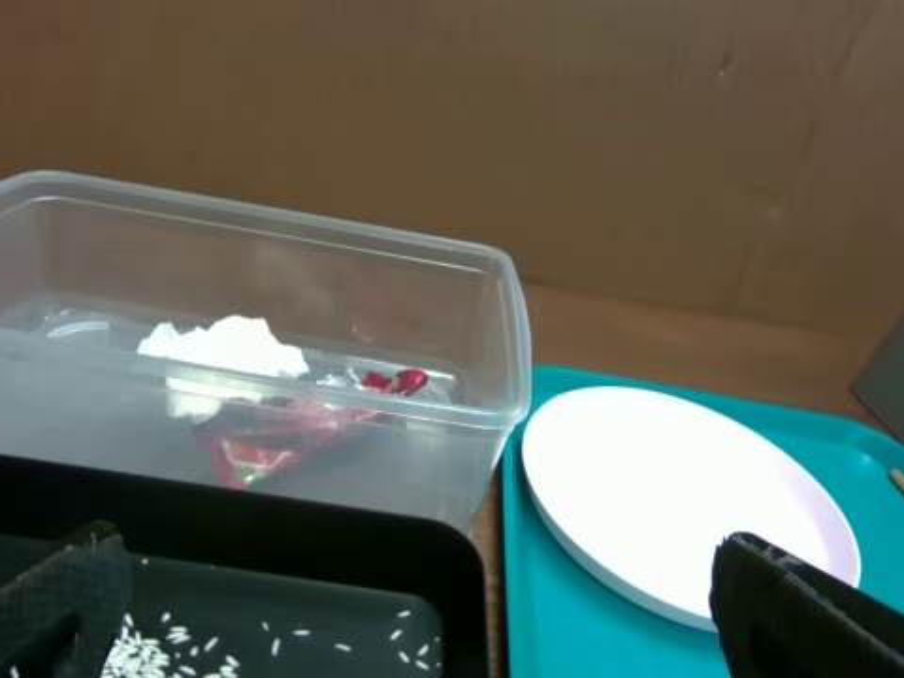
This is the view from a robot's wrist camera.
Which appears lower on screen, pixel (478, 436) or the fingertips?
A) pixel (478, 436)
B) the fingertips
B
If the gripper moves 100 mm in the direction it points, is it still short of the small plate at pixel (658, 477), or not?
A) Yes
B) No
A
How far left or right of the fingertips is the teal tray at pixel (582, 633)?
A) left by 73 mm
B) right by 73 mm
B
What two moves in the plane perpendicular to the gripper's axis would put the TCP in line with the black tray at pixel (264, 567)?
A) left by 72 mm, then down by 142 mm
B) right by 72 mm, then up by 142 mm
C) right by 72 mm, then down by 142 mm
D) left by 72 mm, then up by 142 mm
A
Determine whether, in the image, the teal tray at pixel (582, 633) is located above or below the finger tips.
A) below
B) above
A
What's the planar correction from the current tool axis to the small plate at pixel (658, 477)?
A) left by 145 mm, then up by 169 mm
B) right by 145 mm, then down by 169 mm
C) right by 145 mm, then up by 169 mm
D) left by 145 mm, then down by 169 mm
B
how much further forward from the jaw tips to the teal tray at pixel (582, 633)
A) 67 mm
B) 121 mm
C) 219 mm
B
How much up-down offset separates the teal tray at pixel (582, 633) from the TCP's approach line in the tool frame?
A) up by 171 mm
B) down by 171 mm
B
